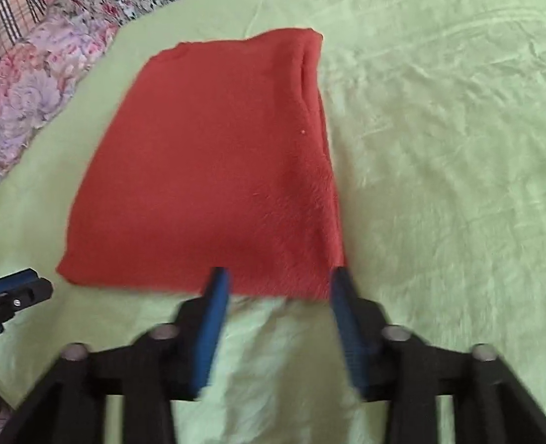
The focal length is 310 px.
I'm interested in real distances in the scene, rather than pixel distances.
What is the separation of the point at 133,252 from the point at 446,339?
7.66 inches

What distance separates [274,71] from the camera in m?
0.237

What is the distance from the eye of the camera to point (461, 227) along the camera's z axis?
14.3cm

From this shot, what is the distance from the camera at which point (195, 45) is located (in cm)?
33.6

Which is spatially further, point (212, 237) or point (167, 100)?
point (167, 100)

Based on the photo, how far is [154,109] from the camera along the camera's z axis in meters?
0.266

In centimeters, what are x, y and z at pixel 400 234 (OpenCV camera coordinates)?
(7.1, 0.8, 16.2)

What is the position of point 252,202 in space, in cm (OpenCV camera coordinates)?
(-1.2, -1.2, 18.4)

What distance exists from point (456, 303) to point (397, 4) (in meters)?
0.357

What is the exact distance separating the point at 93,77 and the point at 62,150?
21.1cm

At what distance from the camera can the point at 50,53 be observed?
1.575ft

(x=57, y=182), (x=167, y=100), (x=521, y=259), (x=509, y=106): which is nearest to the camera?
(x=521, y=259)

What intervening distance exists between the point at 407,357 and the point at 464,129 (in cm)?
17.8

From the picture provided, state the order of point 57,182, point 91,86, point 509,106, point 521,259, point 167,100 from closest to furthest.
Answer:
point 521,259
point 509,106
point 167,100
point 57,182
point 91,86

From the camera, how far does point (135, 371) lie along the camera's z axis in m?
0.064

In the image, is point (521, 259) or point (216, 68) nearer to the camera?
point (521, 259)

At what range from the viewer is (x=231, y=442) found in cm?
13.8

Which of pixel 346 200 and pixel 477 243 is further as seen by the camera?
pixel 346 200

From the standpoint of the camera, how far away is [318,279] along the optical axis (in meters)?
0.155

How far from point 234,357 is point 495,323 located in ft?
0.461

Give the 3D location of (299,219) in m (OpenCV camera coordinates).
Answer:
(0.014, -0.001, 0.168)

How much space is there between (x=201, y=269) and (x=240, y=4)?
1.424 feet

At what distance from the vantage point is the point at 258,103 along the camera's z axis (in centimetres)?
22.3
